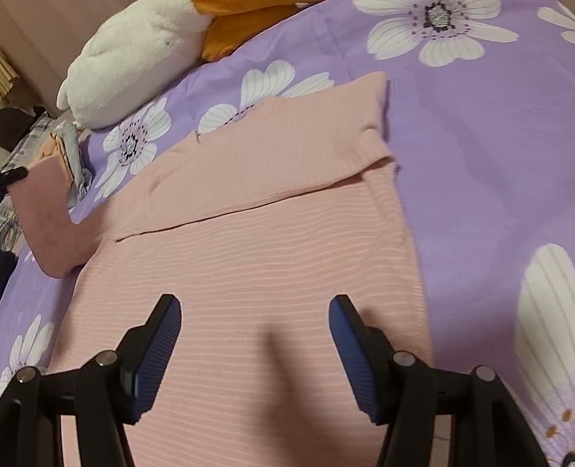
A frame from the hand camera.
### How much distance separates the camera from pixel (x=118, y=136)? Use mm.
approximately 542 millimetres

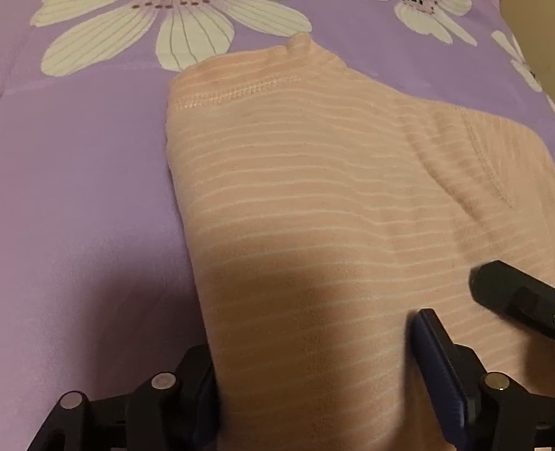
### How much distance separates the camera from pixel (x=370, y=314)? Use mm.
approximately 97 millimetres

